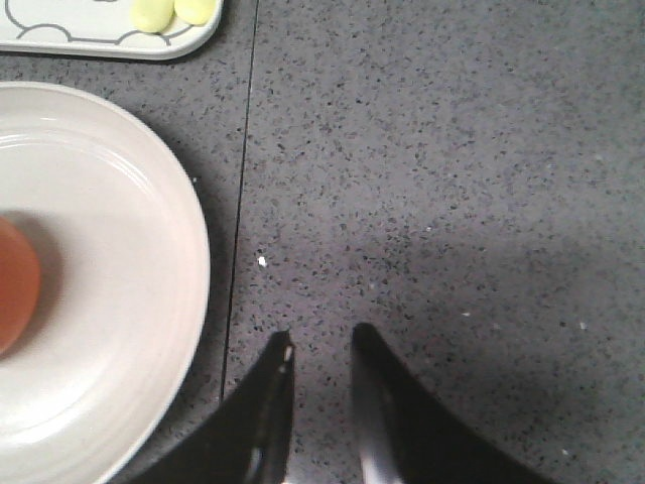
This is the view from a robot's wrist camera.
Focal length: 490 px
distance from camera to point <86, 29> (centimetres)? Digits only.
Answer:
28.2
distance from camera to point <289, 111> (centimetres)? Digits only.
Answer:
27.0
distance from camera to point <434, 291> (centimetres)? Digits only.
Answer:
23.8
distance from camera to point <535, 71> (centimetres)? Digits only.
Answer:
27.8
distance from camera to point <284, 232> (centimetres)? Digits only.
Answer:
24.8
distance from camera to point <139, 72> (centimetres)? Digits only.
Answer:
27.8
